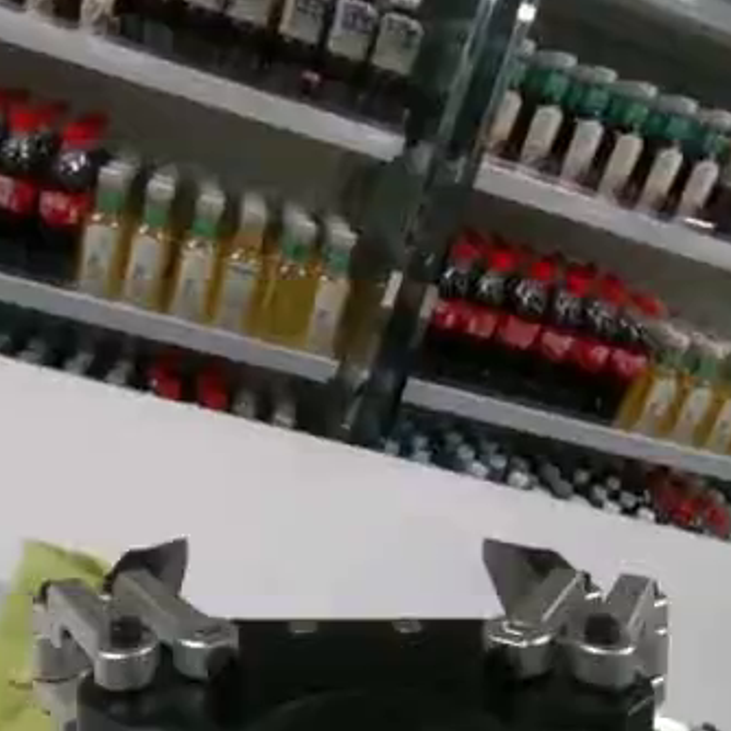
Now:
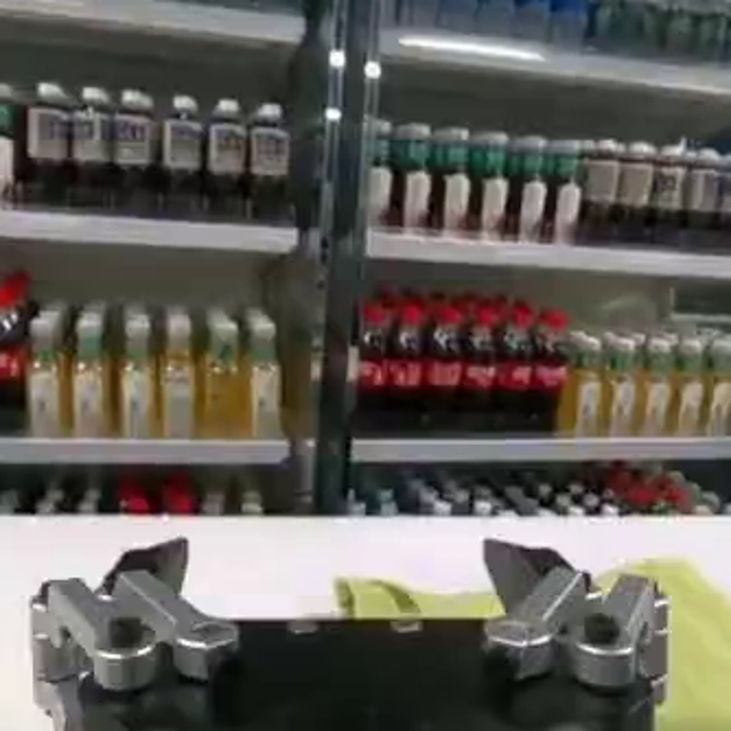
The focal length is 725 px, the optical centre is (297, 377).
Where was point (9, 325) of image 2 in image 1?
[77, 166]
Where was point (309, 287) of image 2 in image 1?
[404, 204]
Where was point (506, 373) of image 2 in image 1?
[583, 348]
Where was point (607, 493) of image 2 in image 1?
[645, 496]
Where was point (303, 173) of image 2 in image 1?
[427, 77]
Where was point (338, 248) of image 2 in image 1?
[446, 170]
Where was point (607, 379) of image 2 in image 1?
[684, 381]
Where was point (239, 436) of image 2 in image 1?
[290, 344]
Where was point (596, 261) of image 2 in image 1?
[707, 253]
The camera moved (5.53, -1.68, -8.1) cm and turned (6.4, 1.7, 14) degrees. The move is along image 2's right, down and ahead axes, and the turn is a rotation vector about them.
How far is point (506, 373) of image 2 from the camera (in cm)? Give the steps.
Match in image 1: (583, 348)
Lens distortion: small
Without the rotation = (583, 348) rotated by (-6.4, -1.7, -14) degrees = (552, 363)
Parallax in x = 552 - 506 = 46 px
Pixels from centre = 552 - 297 = 255 px
Depth = (focal length * move right - pixels from centre * move ahead) / parallax = (725 * 5.53 - 255 * (-8.1)) / 46 = (4009.25 - (-2065.5)) / 46 = 6074.75 / 46 = 132.1 cm
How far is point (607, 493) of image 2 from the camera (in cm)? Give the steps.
Match in image 1: (645, 496)
Lens distortion: small
Without the rotation = (645, 496) rotated by (-6.4, -1.7, -14) degrees = (653, 491)
Parallax in x = 653 - 607 = 46 px
Pixels from centre = 653 - 297 = 356 px
Depth = (focal length * move right - pixels from centre * move ahead) / parallax = (725 * 5.53 - 356 * (-8.1)) / 46 = (4009.25 - (-2883.6)) / 46 = 6892.85 / 46 = 149.8 cm
